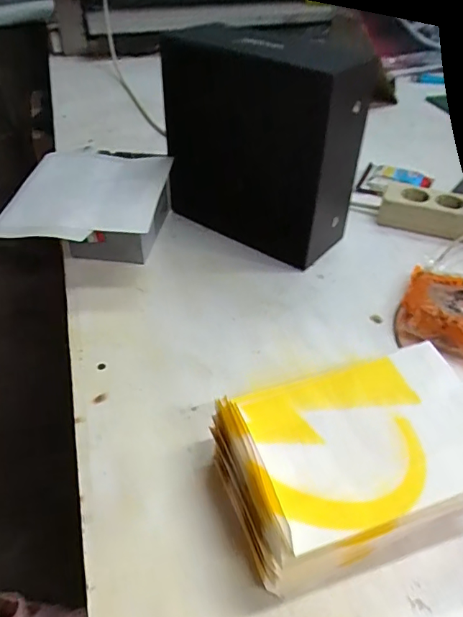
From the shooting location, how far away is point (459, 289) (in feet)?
1.72

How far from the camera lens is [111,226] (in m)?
0.52

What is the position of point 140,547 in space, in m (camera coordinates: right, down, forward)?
(-0.066, 0.173, 0.350)

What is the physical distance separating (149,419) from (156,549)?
0.385ft

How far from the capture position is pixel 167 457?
15.97 inches

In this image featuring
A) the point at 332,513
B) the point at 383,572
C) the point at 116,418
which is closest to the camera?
the point at 332,513

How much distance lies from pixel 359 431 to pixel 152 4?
1.02 metres

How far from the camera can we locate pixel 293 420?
35.4 cm

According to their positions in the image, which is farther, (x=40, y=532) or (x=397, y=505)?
(x=40, y=532)

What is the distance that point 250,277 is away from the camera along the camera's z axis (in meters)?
0.58

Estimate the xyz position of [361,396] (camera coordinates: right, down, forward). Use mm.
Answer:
(98, 66, 364)

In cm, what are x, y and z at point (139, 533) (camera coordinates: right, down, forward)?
(-6.8, 16.6, 35.8)

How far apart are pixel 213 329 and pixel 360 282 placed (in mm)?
187

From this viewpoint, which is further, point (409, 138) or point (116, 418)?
point (409, 138)

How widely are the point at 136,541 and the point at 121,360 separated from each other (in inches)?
7.27

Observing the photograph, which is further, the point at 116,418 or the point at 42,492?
the point at 42,492

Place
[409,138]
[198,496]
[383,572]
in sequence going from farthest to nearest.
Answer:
[409,138] → [198,496] → [383,572]

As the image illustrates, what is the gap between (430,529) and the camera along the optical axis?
0.36m

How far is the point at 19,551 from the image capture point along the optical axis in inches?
42.67

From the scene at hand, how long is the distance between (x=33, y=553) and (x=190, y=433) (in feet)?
2.88

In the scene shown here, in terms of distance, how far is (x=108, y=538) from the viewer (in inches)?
14.06

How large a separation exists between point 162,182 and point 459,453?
1.396 ft

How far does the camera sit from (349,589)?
12.97 inches
